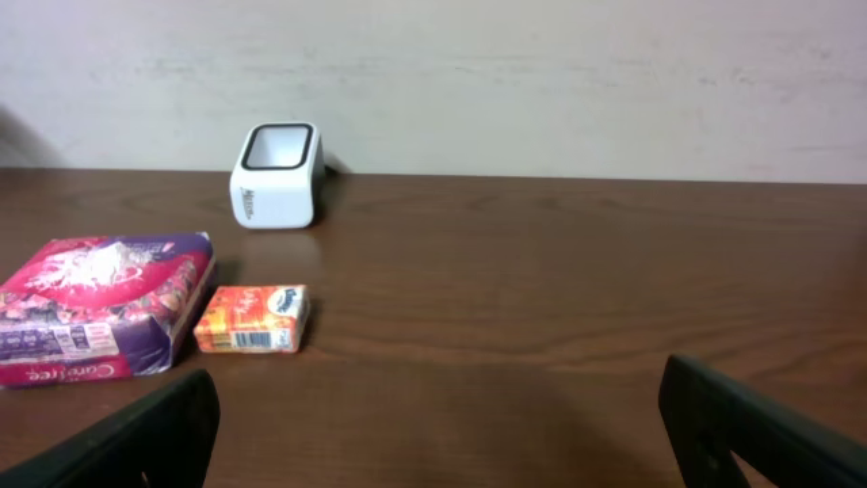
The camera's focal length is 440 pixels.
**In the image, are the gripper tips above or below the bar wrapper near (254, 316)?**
below

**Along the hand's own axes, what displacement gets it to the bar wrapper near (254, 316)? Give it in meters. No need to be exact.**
left: 0.13; down: 0.11; forward: 0.19

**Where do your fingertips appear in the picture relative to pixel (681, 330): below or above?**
below

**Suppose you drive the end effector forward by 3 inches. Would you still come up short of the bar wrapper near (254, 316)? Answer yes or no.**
yes

